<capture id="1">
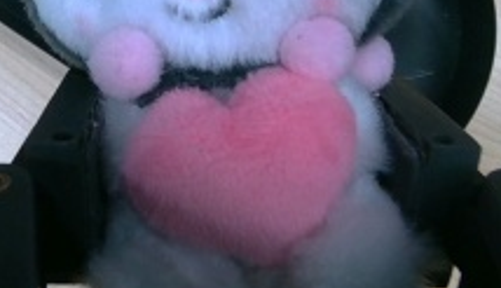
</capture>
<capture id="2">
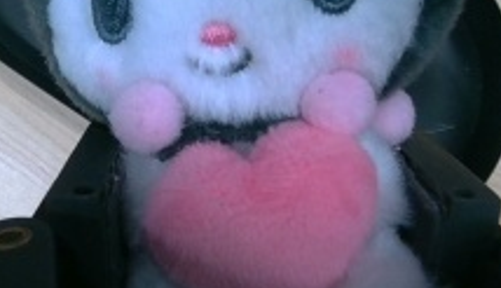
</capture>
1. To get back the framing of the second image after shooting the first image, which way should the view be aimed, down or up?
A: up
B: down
A
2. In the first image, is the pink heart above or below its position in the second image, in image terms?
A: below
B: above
B
